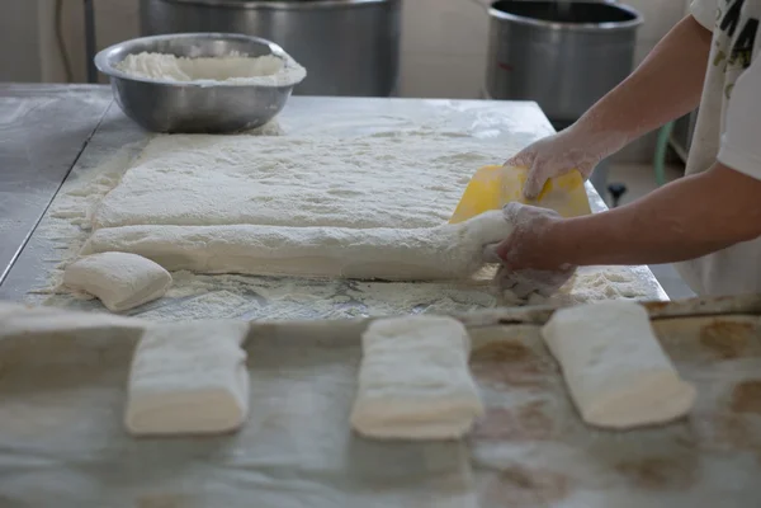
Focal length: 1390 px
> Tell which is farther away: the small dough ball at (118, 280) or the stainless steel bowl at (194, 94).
stainless steel bowl
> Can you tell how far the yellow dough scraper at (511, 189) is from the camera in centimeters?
182
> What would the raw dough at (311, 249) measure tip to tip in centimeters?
52
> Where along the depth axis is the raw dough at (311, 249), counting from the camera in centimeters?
170
